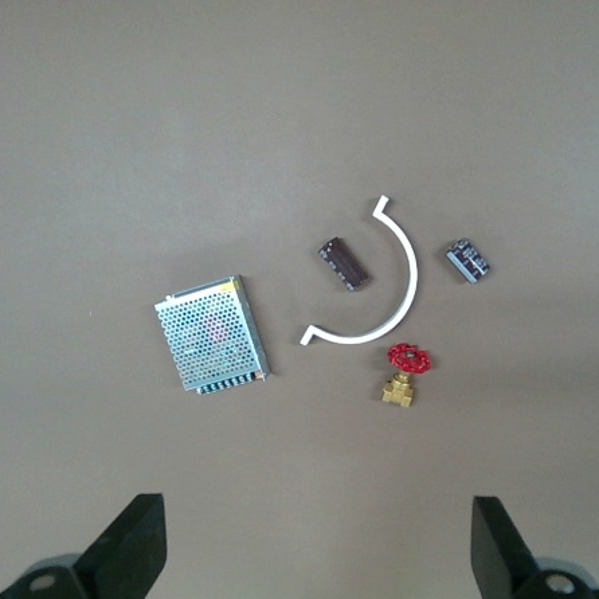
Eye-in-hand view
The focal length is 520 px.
How far does the camera sit from the perforated metal box?
(1) 521 centimeters
(2) 61 centimeters
(3) 255 centimeters
(4) 125 centimeters
Answer: (2)
Does the perforated metal box have a width larger than 6.1 centimeters?
(1) Yes
(2) No
Answer: (1)
